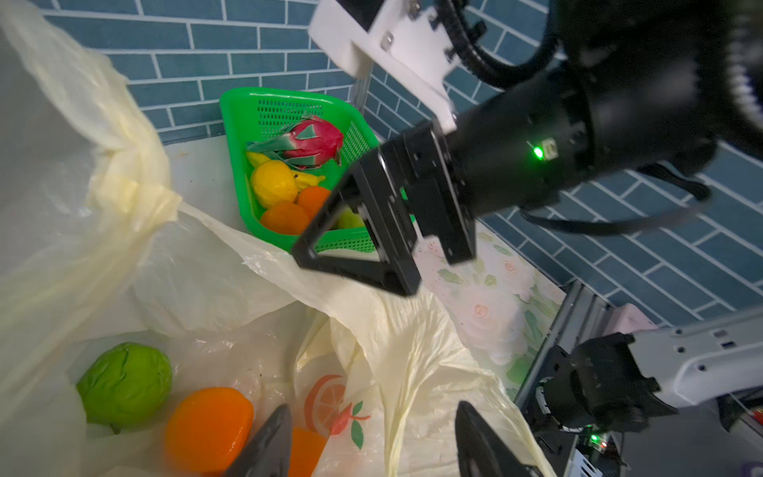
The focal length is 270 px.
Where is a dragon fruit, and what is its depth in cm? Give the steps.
Location: (316, 142)
Edges: (261, 153), (343, 135)
Span in the image = sqrt((343 - 261)^2 + (153 - 135)^2) = 84 px
True span: about 16.7 cm
Distance = focal length * true span / span in the image = 270 * 16.7 / 84 = 53.7 cm
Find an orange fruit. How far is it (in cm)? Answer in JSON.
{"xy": [209, 430], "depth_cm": 24.9}
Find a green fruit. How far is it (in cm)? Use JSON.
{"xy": [124, 386], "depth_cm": 24.4}
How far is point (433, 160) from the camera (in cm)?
11.6
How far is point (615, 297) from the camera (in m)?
0.569
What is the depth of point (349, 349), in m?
0.242
